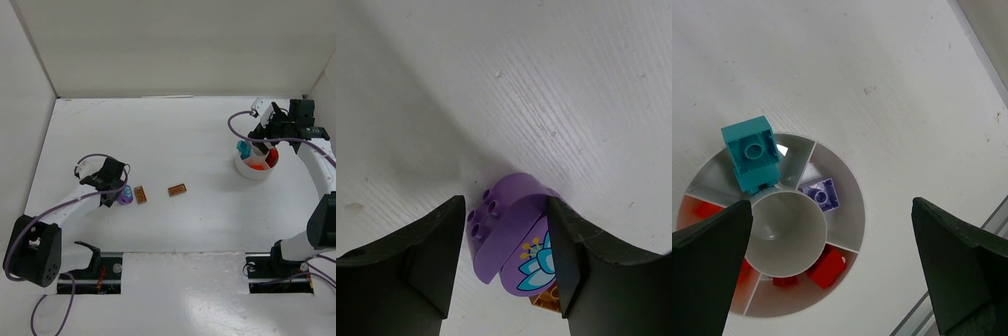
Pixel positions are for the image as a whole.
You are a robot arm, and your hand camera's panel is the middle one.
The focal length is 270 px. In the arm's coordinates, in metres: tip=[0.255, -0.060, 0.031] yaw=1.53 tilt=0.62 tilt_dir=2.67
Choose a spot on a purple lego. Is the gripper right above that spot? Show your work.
Purple lego: pixel (505, 241)
Spot straight below the gripper: (503, 202)
Gap right in the picture ≈ -0.002 m
Gap up in the picture ≈ -0.018 m
Picture right, in the arm's axes = (cos(yaw), sin(yaw)) = (cos(1.53), sin(1.53)) = (0.041, 0.999)
Picture up, in the arm's axes = (-sin(yaw), cos(yaw)) = (-0.999, 0.041)
Move = gap right * picture right + gap up * picture up = -0.002 * (0.041, 0.999) + (-0.018) * (-0.999, 0.041) = (0.018, -0.003) m
Target = tip + move = (0.255, -0.060) + (0.018, -0.003) = (0.273, -0.063) m
Length of the move = sqrt(0.018^2 + (-0.003)^2) = 0.018 m
Lined up (within 0.02 m)? 0.018 < 0.02, so yes
